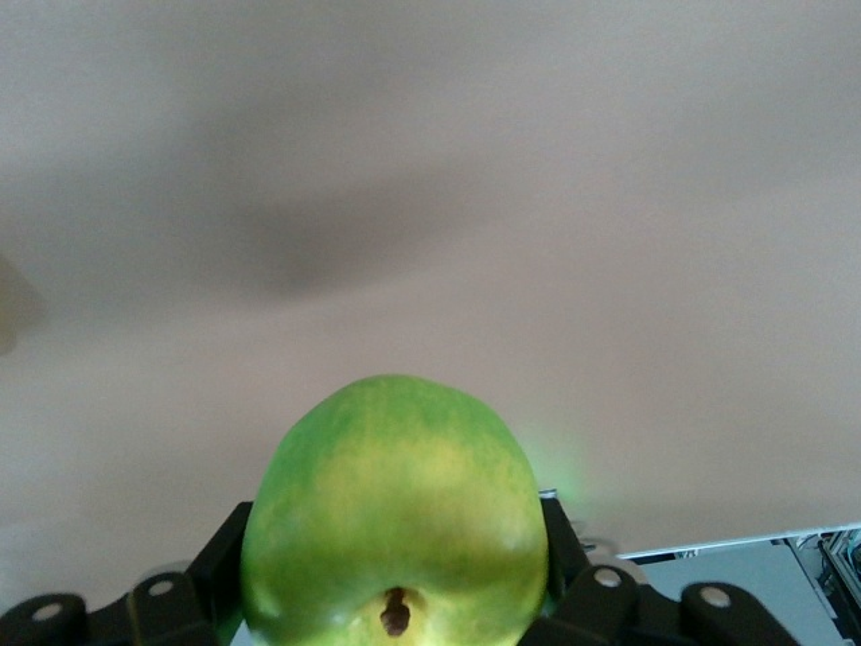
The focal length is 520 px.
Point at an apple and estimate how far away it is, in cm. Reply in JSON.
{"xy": [396, 532], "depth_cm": 10.6}
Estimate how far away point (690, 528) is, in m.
0.685
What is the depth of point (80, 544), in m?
0.653
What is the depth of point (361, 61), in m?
0.292
